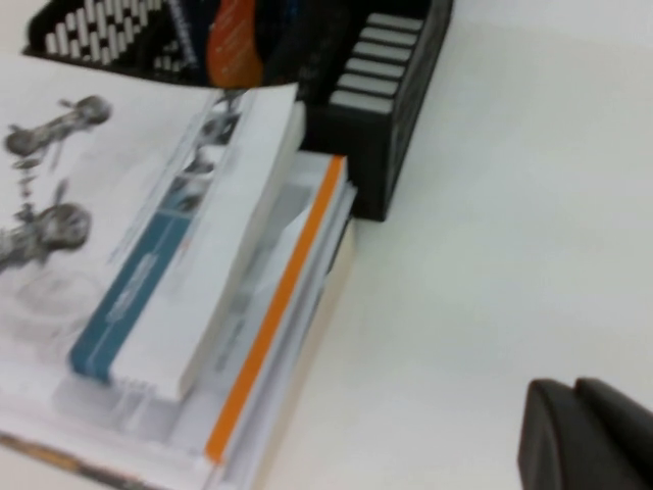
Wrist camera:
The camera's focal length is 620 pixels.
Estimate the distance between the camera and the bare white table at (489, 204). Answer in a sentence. Relative to the camera, the bare white table at (489, 204) sits at a depth of 0.442m.
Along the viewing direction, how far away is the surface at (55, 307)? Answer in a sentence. The estimated depth of the surface at (55, 307) from the camera is 0.291m.
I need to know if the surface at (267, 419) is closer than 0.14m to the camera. no
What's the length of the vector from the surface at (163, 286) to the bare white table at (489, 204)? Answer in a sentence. The distance from the surface at (163, 286) to the bare white table at (489, 204) is 0.248m.
